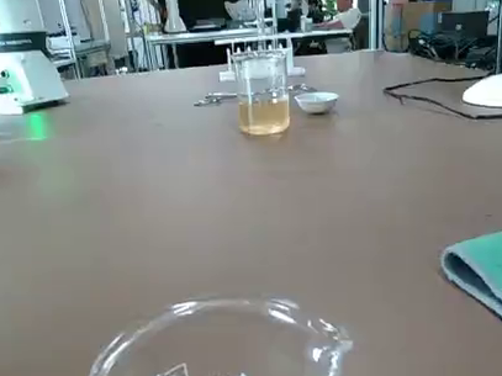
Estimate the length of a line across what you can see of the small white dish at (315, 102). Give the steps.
Actual size ≈ 5.6 cm
Edges: (297, 102), (334, 102)
Size in the image = 334 - 297 = 37 px
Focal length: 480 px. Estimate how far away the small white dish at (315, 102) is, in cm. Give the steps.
Depth = focal length · actual size / size in the image = 480 · 5.6 / 37 = 72.6 cm
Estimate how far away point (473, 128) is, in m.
0.589
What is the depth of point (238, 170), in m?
0.500
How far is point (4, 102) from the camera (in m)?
0.977
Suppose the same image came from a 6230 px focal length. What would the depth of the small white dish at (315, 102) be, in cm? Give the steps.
Depth = focal length · actual size / size in the image = 6230 · 5.6 / 37 = 942.9 cm
